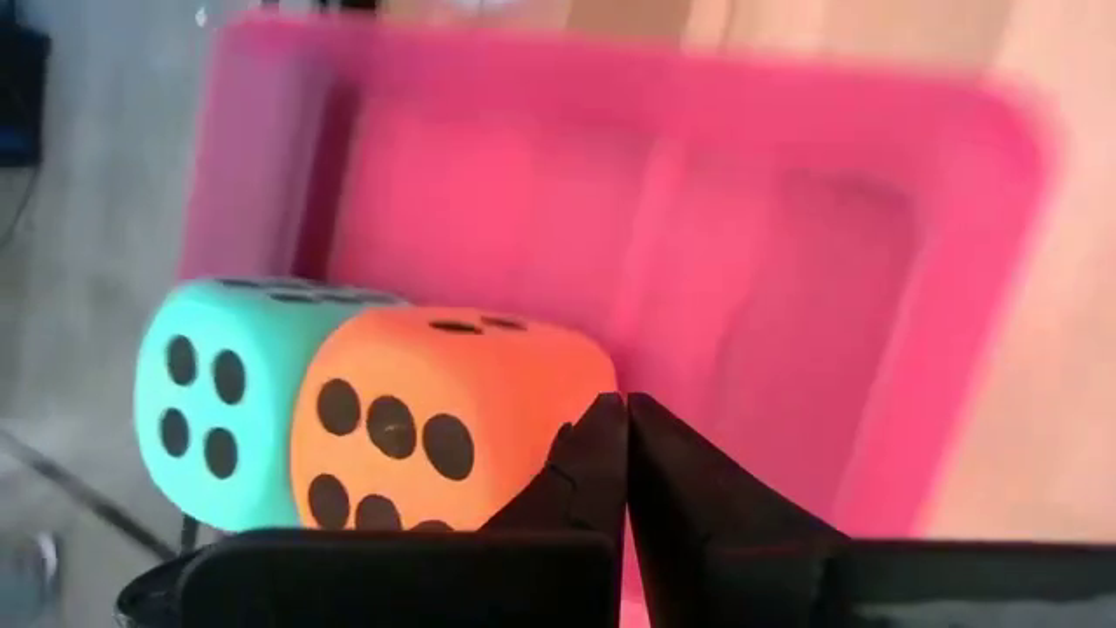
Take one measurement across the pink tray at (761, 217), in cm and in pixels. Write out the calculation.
Actual span ≈ 29.5 cm
Edges: (220, 43), (992, 339)
Apparent span = √((992 - 220)² + (339 - 43)²) = 827 px
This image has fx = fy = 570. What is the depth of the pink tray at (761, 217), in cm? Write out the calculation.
Distance from the camera = focal length × actual span / apparent span = 570 × 29.5 / 827 = 20.3 cm
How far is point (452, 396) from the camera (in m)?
0.138
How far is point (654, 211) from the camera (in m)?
0.201
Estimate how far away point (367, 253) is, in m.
0.256
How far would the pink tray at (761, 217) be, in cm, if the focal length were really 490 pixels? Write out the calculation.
Distance from the camera = focal length × actual span / apparent span = 490 × 29.5 / 827 = 17.5 cm
